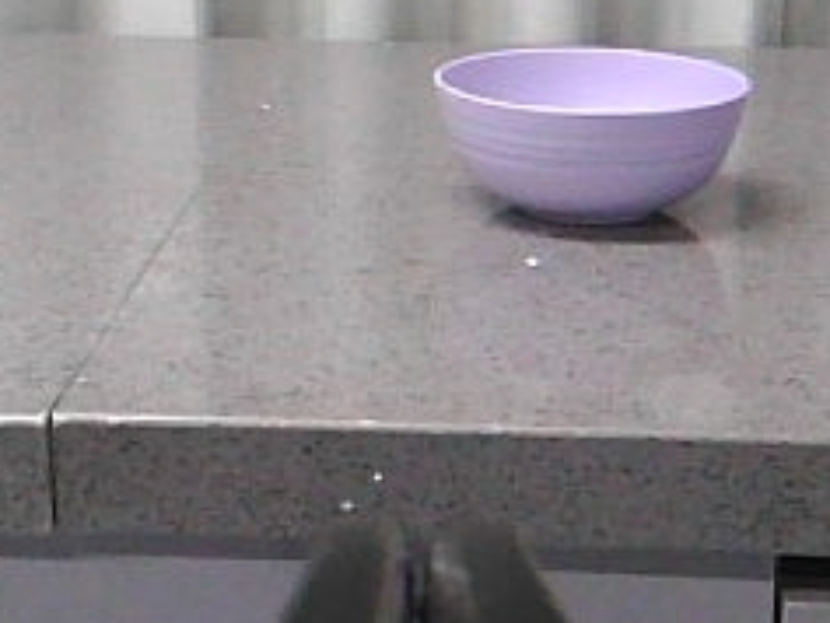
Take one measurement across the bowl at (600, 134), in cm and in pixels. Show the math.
True size ≈ 11.6 cm
Edges: (450, 134), (733, 134)
Size in pixels = 733 − 450 = 283 px
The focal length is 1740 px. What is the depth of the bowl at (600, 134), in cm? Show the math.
Distance from the camera = focal length × true size / size in pixels = 1740 × 11.6 / 283 = 71.3 cm
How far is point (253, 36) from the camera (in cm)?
117.1
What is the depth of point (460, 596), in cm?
10.5
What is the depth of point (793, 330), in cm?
61.4
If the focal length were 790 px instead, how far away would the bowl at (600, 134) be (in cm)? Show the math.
Distance from the camera = focal length × true size / size in pixels = 790 × 11.6 / 283 = 32.4 cm
